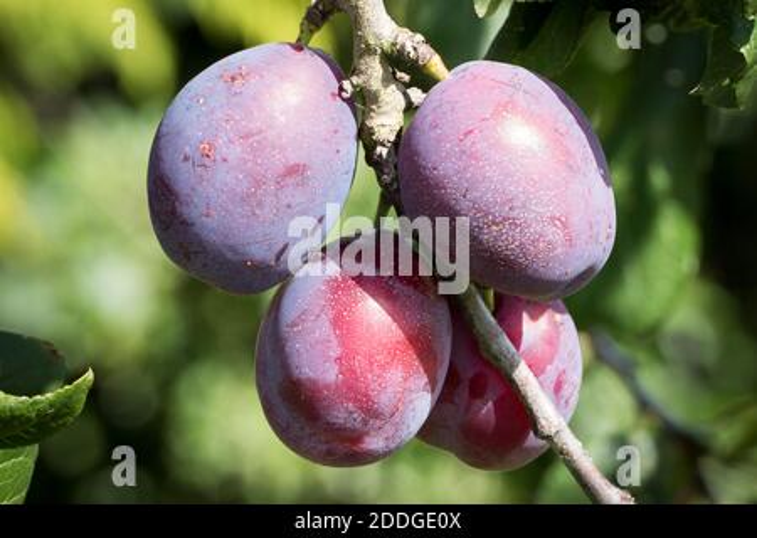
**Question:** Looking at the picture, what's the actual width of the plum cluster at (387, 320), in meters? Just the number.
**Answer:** 0.092

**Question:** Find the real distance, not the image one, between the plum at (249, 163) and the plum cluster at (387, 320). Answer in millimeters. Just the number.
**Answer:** 42

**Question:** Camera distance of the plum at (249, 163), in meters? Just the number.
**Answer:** 0.410

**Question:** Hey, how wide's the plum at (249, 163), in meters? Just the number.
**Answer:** 0.038

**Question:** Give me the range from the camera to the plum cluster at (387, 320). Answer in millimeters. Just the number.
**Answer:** 423

